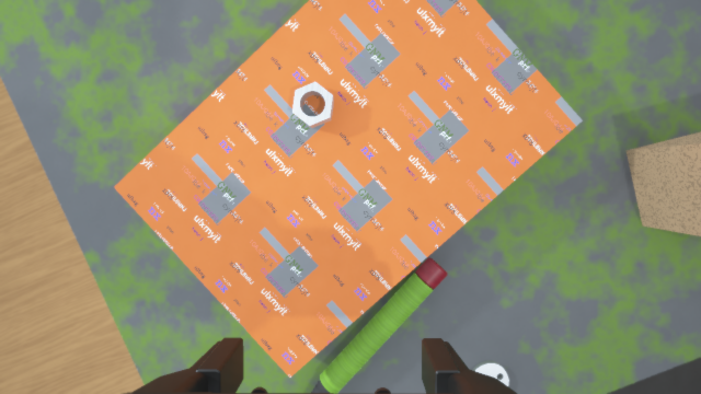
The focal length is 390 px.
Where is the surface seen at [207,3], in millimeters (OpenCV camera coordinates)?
(-86, -116, 232)

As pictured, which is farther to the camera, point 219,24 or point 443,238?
point 219,24

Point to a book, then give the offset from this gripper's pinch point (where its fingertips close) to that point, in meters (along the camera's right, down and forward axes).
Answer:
[351, 175], offset (0.008, -0.077, 0.050)

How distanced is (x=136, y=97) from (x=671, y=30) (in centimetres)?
32.0

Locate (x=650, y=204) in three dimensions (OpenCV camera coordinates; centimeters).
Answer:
(17.0, 0.4, 22.0)

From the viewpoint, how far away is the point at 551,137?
202mm

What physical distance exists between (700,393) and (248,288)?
720 mm

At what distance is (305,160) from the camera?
20.6cm

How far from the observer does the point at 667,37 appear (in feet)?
0.737

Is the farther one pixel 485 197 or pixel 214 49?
pixel 214 49

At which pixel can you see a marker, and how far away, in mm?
(380, 327), 225 mm

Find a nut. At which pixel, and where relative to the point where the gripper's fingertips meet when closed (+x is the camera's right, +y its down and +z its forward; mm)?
[305, 95], offset (-16, -117, 42)

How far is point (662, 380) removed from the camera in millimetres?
624

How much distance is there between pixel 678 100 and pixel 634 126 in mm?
29

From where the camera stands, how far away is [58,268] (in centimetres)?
113.2

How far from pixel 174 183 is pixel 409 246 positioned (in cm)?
13.1

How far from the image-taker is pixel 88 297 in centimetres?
113.4

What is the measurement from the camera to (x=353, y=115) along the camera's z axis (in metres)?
0.204

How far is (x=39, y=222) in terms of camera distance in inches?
44.32
